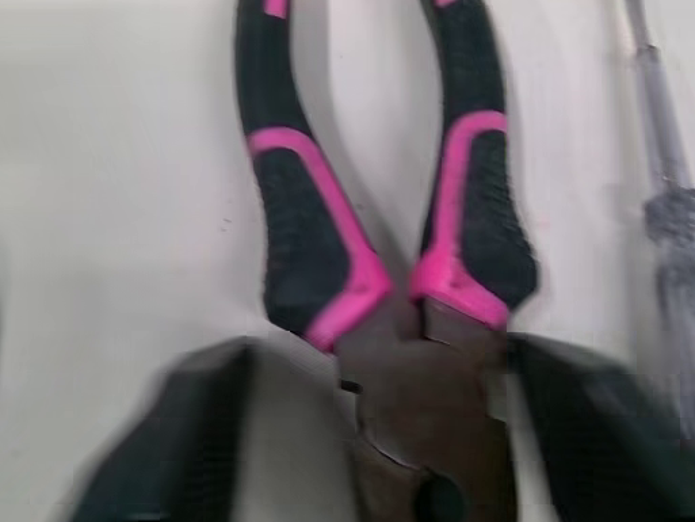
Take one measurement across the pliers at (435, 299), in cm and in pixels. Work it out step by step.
Physical size ≈ 4.9 cm
Opposite edges: (271, 321), (535, 286)
Size in pixels = √((535 − 271)² + (321 − 286)²) = 266 px
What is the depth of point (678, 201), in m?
0.103
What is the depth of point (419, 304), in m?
0.096
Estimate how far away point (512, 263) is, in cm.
9.7
